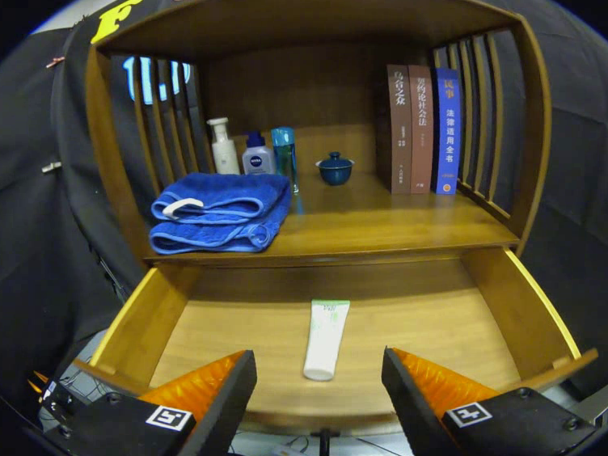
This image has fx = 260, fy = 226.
Q: How far is the dark teal lidded cup located at 335,168 from me, looking through this camera?
A: About 0.477 m
Q: How far off is pixel 184,207 from whoever took this picture?
A: About 0.331 m
Q: Does the white tube located at 325,339 sit beyond the 0.46 m mark from the camera?
A: Nope
